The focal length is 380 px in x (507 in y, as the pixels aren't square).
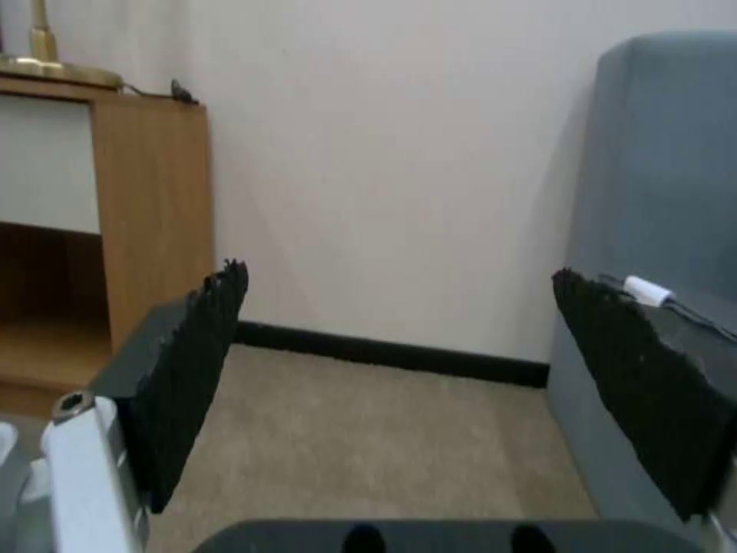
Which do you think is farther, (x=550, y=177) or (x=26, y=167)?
(x=550, y=177)

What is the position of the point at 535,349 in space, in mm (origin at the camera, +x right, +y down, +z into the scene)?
(394, 129, 894)

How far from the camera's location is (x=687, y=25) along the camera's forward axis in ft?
2.425

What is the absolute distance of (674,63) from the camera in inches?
25.06

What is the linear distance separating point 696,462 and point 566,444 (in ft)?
2.553

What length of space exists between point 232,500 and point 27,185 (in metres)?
0.488

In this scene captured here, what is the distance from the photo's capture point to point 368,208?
2.873 feet

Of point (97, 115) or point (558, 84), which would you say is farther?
point (558, 84)

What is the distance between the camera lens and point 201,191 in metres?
0.847

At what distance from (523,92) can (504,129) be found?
0.067 meters

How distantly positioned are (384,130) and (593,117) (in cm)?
42.6

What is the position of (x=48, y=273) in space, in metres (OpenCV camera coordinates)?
(-0.759, -0.009, 0.878)

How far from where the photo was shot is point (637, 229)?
660 mm

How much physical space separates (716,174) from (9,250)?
1.364 meters

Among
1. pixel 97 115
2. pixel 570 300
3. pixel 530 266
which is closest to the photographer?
pixel 570 300

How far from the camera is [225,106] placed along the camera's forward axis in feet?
2.849

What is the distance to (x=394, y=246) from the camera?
2.905 ft

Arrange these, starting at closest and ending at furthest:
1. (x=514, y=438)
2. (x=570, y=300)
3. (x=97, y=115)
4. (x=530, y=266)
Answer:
(x=570, y=300), (x=97, y=115), (x=514, y=438), (x=530, y=266)

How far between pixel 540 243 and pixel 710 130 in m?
0.315

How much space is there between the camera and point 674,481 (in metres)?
0.079

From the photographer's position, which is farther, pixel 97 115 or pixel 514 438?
pixel 514 438

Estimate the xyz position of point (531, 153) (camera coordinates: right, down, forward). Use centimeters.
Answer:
(35.1, -20.3, 81.6)

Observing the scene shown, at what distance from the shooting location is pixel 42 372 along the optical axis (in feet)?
2.206
